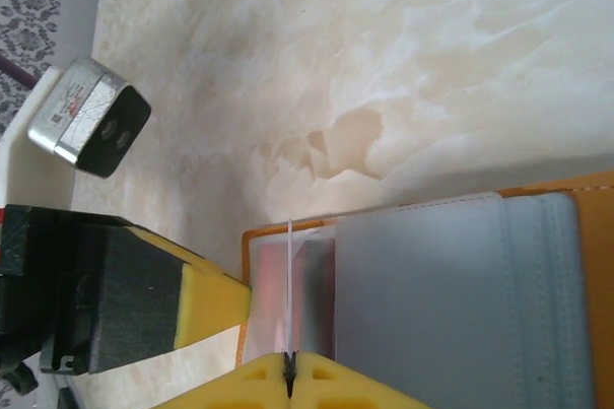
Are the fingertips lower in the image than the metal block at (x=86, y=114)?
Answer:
yes
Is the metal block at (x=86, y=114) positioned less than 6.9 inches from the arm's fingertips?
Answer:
yes
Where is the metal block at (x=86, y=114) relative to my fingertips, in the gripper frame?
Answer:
left by 3.1 inches, then up by 1.7 inches, then forward by 3.6 inches
